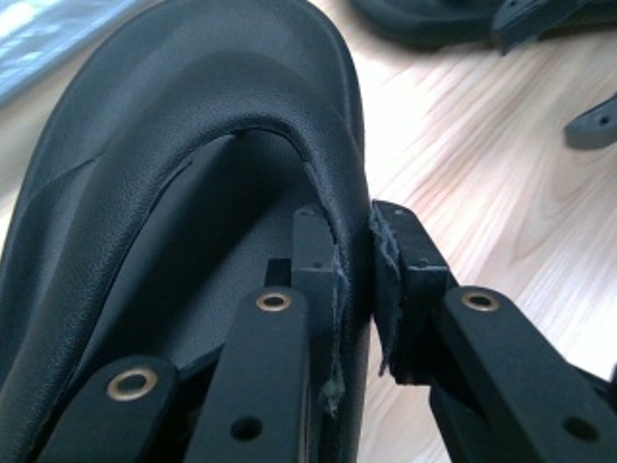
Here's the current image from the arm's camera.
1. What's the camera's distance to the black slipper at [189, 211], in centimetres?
14.8 centimetres
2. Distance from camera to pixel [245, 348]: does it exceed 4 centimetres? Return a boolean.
true
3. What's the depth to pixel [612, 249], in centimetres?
22.3 centimetres
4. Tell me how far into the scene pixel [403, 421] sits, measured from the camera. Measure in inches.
7.1 inches
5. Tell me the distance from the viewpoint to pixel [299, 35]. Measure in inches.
6.6 inches
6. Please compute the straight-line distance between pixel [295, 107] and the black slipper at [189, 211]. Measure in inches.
2.5 inches
